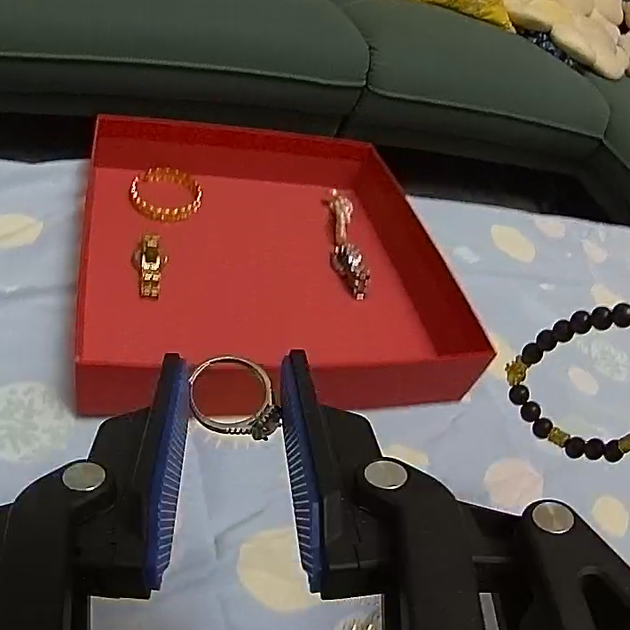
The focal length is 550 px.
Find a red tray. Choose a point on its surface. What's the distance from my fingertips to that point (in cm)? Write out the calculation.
Where the fingertips would meet: at (237, 379), depth ≈ 13.1 cm
Red tray: at (252, 286), depth ≈ 37.2 cm
Forward = object depth − fingertip depth = 37.2 − 13.1 = 24.1 cm
Right of the fingertips ≈ 1.0 cm
Down from the fingertips ≈ -0.1 cm
Distance = √(forward² + right² + down²) = √(24.1² + 1.0² + (-0.1)²) = 24.1 cm
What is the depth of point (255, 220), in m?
0.43
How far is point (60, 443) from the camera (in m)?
0.25
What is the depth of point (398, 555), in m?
0.06
